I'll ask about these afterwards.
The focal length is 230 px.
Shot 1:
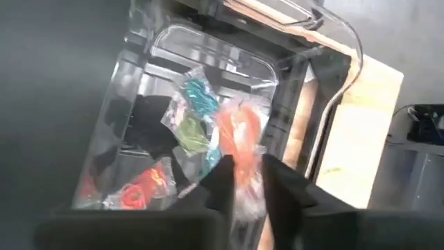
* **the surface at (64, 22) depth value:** 20.5 centimeters
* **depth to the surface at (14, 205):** 20.4 centimeters
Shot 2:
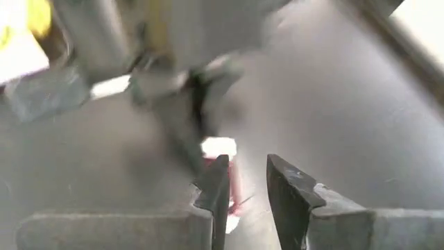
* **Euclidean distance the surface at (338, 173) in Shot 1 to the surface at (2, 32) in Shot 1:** 39.3 centimeters
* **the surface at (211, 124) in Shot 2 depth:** 17.6 centimeters
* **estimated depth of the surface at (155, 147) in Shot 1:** 22.8 centimeters
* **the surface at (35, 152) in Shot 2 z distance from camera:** 21.0 centimeters
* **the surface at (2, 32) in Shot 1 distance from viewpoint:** 19.3 centimeters
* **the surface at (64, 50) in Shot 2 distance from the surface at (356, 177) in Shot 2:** 34.6 centimeters
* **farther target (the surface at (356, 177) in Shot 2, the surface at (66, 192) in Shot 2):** the surface at (356, 177) in Shot 2
